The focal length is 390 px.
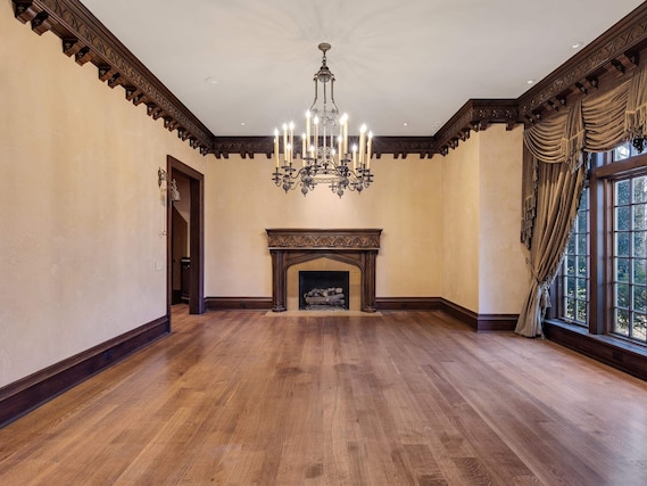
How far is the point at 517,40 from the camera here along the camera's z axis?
390 centimetres

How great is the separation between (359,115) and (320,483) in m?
5.28

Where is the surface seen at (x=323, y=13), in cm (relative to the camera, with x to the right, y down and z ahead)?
(0, -202, 347)

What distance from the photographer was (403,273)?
24.8 feet

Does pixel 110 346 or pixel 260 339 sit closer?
pixel 110 346

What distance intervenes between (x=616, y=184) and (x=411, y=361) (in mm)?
3045

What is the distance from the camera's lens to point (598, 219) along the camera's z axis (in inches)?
176

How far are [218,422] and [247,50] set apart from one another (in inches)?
140

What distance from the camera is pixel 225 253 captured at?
7.59 meters

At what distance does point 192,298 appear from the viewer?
724 centimetres

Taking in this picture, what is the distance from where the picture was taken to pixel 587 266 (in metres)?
4.76

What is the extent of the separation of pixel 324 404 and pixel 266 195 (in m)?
5.07

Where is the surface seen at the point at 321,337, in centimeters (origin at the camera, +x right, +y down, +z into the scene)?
(-3, 130, 543)

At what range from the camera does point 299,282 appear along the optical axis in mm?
7608

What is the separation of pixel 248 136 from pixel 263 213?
1.47 metres

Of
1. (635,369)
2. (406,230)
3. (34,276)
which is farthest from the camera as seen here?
(406,230)

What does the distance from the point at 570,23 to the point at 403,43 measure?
1.52m

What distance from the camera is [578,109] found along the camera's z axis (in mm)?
4376

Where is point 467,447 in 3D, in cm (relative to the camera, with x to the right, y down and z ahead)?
(91, 128, 245)

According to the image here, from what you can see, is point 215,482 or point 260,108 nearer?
point 215,482

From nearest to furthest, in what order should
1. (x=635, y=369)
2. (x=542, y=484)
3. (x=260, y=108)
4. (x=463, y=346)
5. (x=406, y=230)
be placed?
(x=542, y=484) → (x=635, y=369) → (x=463, y=346) → (x=260, y=108) → (x=406, y=230)

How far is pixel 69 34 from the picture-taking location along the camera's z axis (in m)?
3.41

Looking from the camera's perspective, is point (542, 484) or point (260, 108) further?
point (260, 108)
